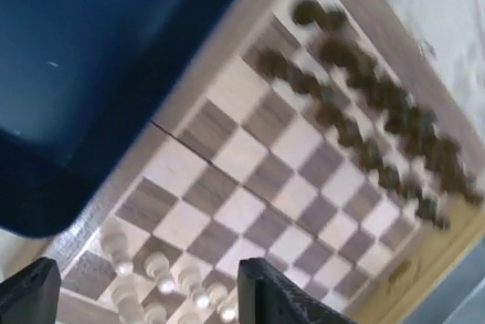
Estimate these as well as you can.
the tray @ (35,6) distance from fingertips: 6.3 inches
